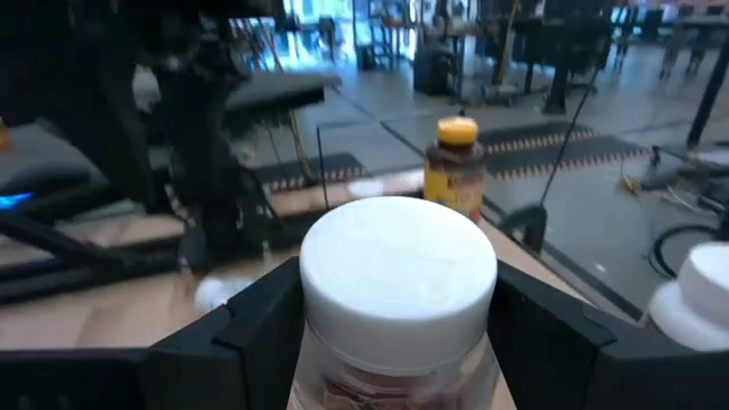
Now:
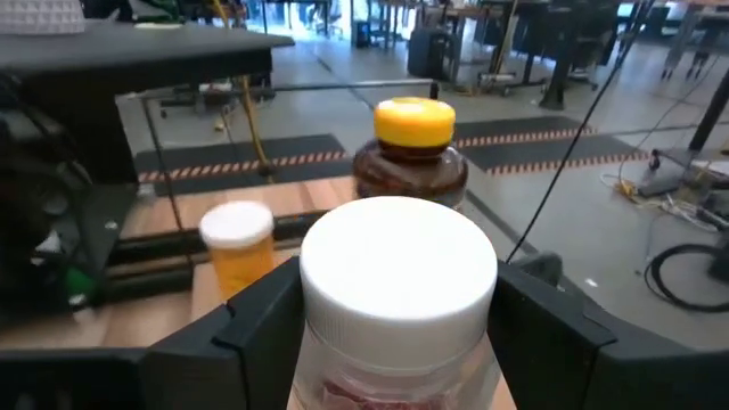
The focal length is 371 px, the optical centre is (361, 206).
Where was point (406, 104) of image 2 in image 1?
[450, 124]
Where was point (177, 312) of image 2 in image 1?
hidden
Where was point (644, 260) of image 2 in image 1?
[647, 245]
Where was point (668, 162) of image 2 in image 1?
[667, 156]
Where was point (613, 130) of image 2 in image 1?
[615, 130]
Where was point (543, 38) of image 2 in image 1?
[541, 48]
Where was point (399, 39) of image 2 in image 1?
[402, 59]
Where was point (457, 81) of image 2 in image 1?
[462, 95]
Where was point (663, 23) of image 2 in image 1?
[659, 24]
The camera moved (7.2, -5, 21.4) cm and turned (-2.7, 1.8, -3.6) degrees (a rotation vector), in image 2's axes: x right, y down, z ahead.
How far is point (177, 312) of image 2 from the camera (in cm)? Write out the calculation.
Same point in image 1: hidden, so can't triangulate
Depth by eye ≈ 31.2 cm
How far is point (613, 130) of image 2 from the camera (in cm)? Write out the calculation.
Same point in image 1: (615, 130)
Lens distortion: small
With the camera's turn undone = (615, 130) rotated by (2.7, -1.8, 3.6) degrees = (605, 129)
Parallax in x = 605 - 613 = -8 px, too small to triangulate
Depth by eye ≈ 314.3 cm
